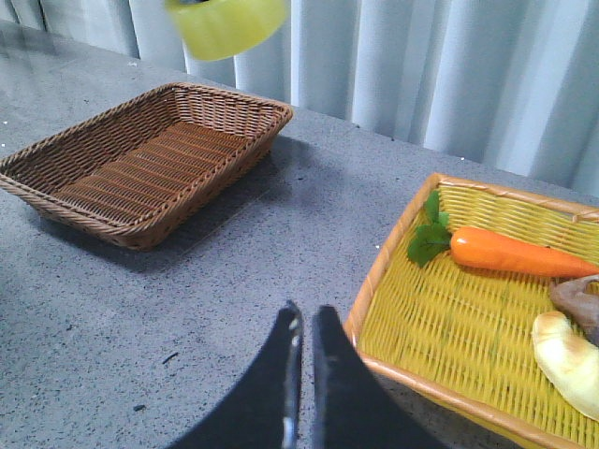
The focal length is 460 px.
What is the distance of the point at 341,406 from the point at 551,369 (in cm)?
36.6

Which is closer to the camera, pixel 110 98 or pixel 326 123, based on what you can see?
pixel 326 123

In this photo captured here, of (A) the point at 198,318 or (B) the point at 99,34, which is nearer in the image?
(A) the point at 198,318

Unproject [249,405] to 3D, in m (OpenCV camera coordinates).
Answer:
(-0.008, 0.030, 0.072)

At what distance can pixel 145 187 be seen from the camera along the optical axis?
594 mm

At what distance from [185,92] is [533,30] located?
1.655 ft

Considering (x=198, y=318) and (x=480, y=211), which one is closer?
(x=198, y=318)

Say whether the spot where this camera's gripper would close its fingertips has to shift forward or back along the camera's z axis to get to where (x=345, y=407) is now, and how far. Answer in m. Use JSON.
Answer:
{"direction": "back", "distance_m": 0.046}

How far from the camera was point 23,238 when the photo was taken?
0.531 meters

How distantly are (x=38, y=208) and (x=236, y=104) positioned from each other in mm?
307

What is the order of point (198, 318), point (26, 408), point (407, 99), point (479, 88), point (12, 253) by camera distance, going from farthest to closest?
1. point (407, 99)
2. point (479, 88)
3. point (12, 253)
4. point (198, 318)
5. point (26, 408)

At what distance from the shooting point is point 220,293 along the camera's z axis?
46.5 centimetres

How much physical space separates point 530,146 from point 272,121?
36.6 centimetres

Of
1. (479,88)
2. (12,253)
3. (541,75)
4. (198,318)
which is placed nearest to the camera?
(198,318)

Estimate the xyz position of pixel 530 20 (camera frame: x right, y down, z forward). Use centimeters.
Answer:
(29.1, -25.0, 59.4)

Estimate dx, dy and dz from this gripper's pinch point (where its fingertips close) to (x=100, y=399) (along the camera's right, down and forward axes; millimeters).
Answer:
(-163, 116, 253)

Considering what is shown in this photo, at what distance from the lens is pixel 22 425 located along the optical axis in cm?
35.2

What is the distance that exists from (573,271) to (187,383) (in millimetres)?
371

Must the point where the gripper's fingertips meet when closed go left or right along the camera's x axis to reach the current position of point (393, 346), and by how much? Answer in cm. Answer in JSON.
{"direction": "right", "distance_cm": 7.5}

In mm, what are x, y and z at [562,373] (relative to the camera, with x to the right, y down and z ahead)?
(202, 124, 360)

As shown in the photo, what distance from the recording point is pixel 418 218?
477 millimetres

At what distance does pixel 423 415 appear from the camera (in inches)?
14.09

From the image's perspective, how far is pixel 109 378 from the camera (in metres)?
0.386

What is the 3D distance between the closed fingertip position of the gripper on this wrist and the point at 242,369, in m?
0.300

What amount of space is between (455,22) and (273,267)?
407 mm

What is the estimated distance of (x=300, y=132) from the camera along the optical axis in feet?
2.479

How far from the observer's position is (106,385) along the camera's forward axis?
0.380m
